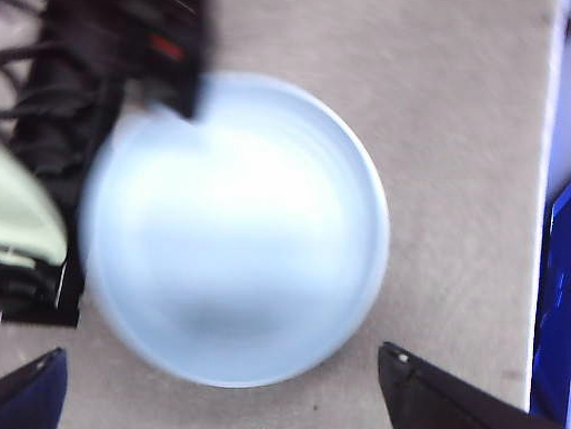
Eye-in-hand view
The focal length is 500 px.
Straight-line distance, gripper fingertips to the blue plate near column 231, row 231? [m] Tell me briefly.
My estimate: 0.26 m.
